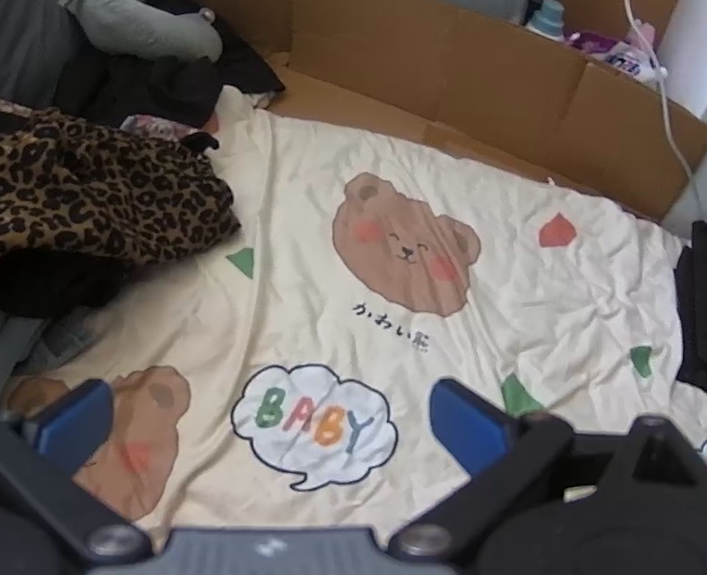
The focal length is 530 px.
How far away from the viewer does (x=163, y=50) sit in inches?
27.21

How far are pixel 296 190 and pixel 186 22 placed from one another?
332mm

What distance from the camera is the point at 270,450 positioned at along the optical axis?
0.532 m

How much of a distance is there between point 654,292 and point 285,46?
781mm

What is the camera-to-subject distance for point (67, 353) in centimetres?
53.1

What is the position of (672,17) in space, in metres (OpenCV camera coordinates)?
(0.673, -0.521, 0.821)

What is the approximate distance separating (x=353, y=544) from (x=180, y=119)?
28.67 inches

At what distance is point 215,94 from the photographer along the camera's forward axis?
2.397 feet

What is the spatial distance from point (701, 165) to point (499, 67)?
0.376 metres

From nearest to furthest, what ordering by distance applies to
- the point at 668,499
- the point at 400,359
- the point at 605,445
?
the point at 668,499 < the point at 605,445 < the point at 400,359

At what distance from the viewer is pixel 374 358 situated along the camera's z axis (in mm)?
611

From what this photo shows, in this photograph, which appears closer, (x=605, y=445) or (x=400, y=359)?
(x=605, y=445)

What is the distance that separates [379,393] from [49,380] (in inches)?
14.84

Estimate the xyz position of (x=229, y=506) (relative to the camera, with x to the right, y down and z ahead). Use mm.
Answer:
(-118, 221, 487)

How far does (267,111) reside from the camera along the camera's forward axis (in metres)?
0.822

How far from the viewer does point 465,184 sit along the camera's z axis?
2.596 ft

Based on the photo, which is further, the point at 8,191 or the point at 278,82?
the point at 278,82

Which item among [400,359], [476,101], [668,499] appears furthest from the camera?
[476,101]

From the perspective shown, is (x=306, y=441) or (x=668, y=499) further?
(x=306, y=441)

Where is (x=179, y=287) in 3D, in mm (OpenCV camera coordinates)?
(-210, 1, 615)

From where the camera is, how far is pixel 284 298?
63.8 centimetres

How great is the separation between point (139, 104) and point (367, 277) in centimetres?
40.4

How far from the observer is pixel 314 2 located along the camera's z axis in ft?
2.701
